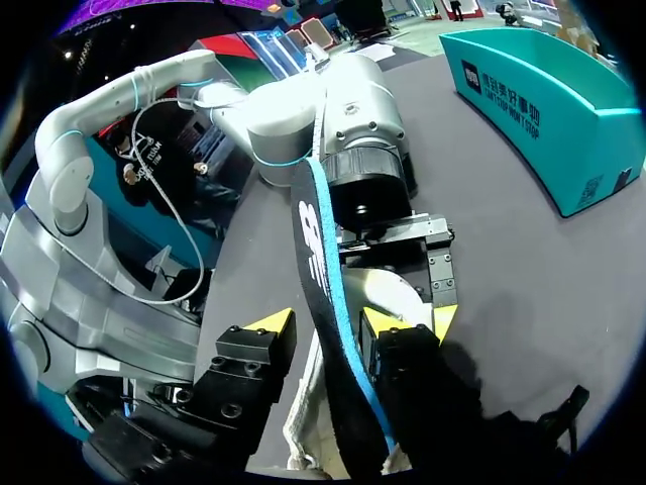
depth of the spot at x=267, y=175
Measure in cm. 33.4
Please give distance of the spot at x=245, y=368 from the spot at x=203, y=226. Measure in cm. 177.2
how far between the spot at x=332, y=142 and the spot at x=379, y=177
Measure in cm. 10.8
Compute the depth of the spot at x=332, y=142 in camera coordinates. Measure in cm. 21.3
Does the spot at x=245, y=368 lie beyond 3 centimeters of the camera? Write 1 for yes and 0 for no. 1
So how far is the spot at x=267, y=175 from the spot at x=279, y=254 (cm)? 13.1
